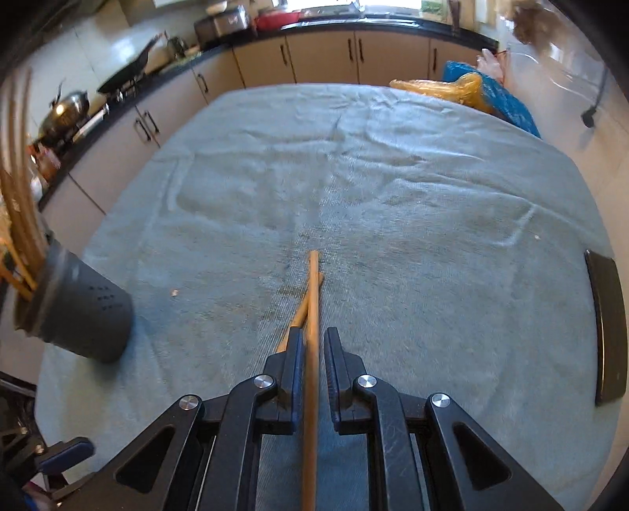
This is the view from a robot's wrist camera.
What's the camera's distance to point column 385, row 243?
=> Around 16 centimeters
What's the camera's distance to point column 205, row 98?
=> Around 95 centimeters
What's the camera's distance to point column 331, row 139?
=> Around 23 centimeters
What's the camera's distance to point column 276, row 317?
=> Around 15 centimeters
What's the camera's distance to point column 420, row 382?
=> Around 12 centimeters
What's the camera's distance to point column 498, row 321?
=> Around 13 centimeters
